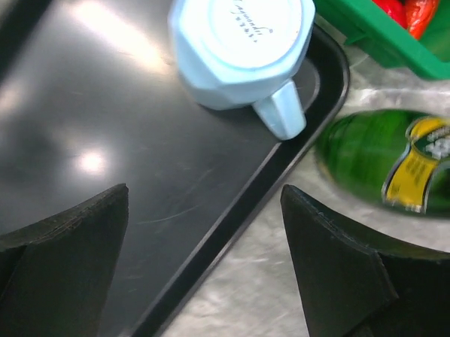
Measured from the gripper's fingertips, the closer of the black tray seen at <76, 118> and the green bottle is the green bottle.
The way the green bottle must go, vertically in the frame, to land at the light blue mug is up.
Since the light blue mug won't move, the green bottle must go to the left in the image to meet it.
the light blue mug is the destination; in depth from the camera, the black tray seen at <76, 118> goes closer
